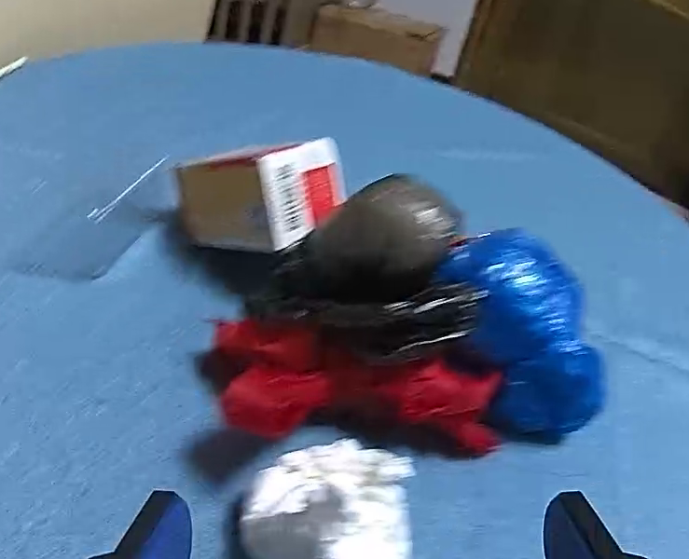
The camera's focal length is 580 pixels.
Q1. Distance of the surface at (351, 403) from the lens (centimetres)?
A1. roughly 23.4 cm

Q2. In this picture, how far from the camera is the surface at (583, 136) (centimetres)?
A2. roughly 250.2 cm

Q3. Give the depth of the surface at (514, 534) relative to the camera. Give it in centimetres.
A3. roughly 21.2 cm

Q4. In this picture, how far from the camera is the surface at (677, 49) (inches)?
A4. roughly 83.1 in

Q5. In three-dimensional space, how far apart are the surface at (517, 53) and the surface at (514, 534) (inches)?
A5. roughly 101.5 in

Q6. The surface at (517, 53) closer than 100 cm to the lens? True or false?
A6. false

